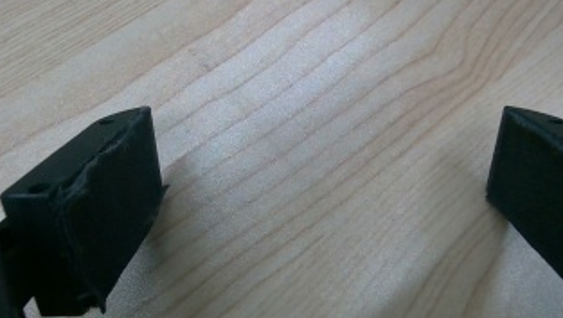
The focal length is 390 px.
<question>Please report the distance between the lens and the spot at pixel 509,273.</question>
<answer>around 9.1 centimeters</answer>
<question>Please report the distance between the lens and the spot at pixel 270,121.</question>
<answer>around 10.6 centimeters</answer>
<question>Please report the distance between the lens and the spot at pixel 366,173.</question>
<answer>around 10.0 centimeters</answer>
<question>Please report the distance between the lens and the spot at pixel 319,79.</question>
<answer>around 11.0 centimeters</answer>
